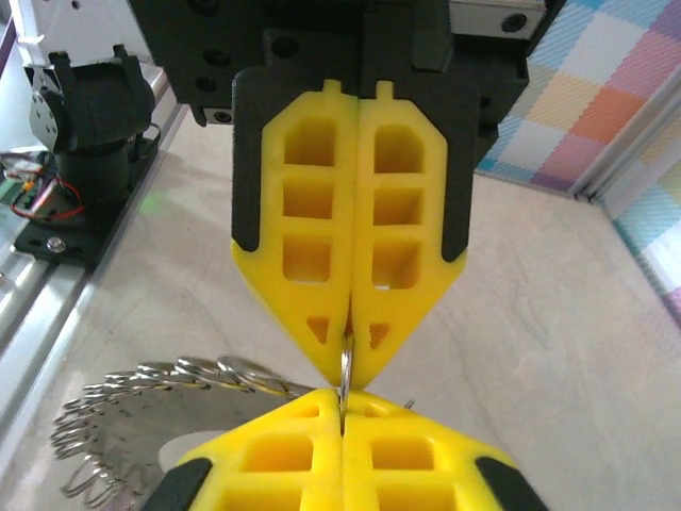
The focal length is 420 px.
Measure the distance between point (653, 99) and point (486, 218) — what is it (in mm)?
370

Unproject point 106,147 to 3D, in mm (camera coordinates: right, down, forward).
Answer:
(-206, -99, 374)

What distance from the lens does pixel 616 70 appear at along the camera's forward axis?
648 mm

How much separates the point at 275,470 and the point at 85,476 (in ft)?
0.903

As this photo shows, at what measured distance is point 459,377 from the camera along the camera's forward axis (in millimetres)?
410

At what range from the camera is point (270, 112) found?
0.285 feet

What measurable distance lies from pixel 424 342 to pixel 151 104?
34.4 cm

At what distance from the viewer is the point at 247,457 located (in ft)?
0.218

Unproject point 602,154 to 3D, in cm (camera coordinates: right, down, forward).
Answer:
(49.0, -18.7, 75.9)

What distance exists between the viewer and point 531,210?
2.167 ft

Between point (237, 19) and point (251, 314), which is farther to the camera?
point (251, 314)

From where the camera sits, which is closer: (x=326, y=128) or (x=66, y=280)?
(x=326, y=128)

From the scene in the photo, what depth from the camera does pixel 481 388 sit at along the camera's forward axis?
0.409m

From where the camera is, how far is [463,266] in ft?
0.297

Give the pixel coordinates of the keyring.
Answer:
(149, 389)

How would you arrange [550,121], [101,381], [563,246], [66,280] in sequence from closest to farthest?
[101,381]
[66,280]
[563,246]
[550,121]

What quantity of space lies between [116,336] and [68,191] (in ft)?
0.522

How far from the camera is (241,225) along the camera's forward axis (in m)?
0.087
